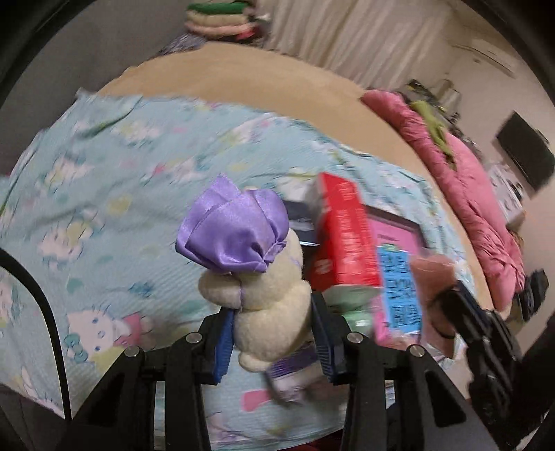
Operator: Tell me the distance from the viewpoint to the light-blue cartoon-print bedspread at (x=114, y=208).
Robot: 24.4 cm
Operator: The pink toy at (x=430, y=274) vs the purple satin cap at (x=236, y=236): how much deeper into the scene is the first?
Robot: 3.2 cm
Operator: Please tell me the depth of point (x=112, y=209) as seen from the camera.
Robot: 24.1 cm
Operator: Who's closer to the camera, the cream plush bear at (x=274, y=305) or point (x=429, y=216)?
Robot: The cream plush bear at (x=274, y=305)
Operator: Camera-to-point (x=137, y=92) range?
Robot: 40.0 cm
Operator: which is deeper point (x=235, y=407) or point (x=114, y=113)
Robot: Point (x=114, y=113)
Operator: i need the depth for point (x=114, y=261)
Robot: 21.3 cm
